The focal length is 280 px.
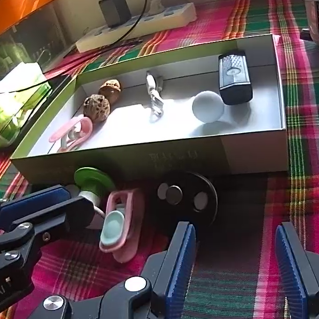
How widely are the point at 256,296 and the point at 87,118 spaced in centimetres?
22.8

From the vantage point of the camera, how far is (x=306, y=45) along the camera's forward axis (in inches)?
10.64

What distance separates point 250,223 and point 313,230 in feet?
0.122

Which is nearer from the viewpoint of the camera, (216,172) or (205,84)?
(216,172)

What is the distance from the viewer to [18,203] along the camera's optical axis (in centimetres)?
16.7

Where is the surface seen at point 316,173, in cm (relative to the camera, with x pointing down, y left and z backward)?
(0.9, -9.8, -15.6)

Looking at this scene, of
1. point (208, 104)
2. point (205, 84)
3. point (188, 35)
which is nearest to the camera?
point (208, 104)

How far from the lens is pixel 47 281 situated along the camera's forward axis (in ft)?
0.593

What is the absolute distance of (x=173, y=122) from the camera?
0.249 metres

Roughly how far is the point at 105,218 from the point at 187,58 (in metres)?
0.193

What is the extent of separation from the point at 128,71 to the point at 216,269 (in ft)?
0.805

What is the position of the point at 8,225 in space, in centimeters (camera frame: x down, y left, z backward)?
(4.1, 10.1, -16.2)

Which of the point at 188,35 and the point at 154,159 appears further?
the point at 188,35

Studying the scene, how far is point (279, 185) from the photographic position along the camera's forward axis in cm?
16.3

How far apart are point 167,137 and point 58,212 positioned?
11.6 cm

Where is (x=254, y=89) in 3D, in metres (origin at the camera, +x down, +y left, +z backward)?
(-0.065, -0.085, -0.241)

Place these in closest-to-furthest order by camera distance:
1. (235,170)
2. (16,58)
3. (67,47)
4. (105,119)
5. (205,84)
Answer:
(235,170), (205,84), (105,119), (16,58), (67,47)

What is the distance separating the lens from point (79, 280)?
0.172 meters

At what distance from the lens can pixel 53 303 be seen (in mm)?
74

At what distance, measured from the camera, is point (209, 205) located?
15.3cm

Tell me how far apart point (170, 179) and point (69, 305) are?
10.7cm

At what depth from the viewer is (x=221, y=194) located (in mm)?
177

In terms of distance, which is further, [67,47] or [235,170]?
[67,47]
